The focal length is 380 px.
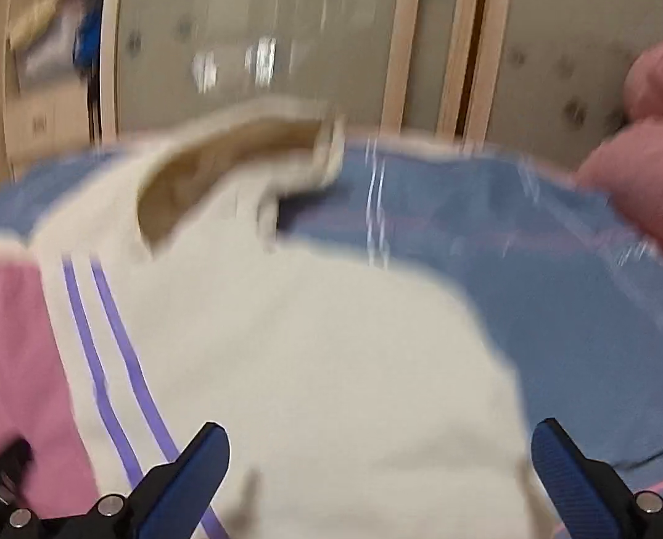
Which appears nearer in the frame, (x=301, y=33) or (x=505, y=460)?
(x=505, y=460)

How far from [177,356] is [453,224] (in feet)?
1.210

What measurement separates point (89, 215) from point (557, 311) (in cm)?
42.0

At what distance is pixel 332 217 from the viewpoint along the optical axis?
1.477 ft

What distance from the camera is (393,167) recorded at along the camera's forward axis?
2.172 feet

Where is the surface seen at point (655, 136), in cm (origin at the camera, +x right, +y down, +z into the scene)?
(63.8, -30.6, 53.1)

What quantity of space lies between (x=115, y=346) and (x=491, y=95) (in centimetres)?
101.4

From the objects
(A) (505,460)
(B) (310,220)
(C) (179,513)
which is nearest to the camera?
(C) (179,513)

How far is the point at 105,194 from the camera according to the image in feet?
0.940

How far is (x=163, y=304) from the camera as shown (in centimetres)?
23.3

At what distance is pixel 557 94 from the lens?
2.810ft

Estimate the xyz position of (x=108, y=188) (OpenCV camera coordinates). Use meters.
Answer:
(-0.199, -0.077, 0.292)

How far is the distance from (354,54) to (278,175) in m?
0.639

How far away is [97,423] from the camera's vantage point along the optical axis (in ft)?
0.505

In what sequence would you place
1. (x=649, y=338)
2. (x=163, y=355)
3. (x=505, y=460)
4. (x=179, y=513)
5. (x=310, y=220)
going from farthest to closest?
(x=310, y=220) → (x=649, y=338) → (x=163, y=355) → (x=505, y=460) → (x=179, y=513)

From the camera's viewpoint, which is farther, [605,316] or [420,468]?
[605,316]

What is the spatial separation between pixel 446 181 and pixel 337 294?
45.7 centimetres

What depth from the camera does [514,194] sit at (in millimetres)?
577

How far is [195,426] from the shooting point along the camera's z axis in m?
0.157

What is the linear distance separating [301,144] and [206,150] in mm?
156

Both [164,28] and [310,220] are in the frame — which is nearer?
[310,220]

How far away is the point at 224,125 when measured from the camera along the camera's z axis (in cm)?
35.3

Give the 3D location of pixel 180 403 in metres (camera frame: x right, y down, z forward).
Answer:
(-0.076, 0.063, 0.169)
